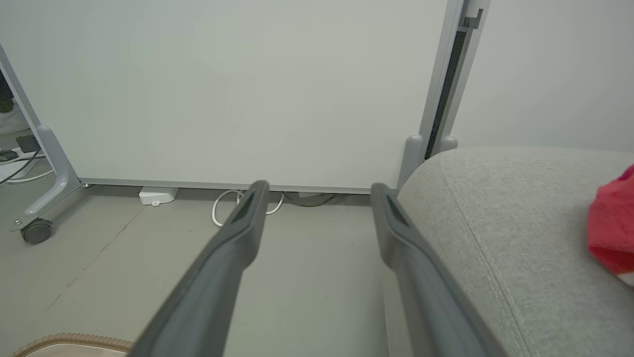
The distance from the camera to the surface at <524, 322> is 6.2 inches.
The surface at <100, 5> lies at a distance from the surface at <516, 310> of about 31.0 inches.
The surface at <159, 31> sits 20.6 inches from the camera.
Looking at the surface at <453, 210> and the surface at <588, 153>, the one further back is the surface at <588, 153>.
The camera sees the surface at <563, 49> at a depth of 19.0 inches.
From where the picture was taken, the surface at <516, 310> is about 6.5 inches away.
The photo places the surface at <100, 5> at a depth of 19.7 inches.
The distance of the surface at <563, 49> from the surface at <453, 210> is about 20.0 inches.
